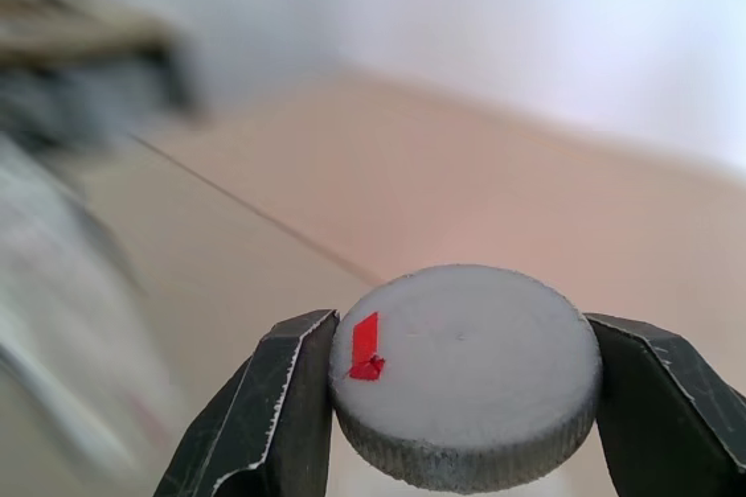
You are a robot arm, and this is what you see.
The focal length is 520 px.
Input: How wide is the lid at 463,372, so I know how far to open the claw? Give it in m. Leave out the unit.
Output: 0.044
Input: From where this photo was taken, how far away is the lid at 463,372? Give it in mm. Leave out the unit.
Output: 85
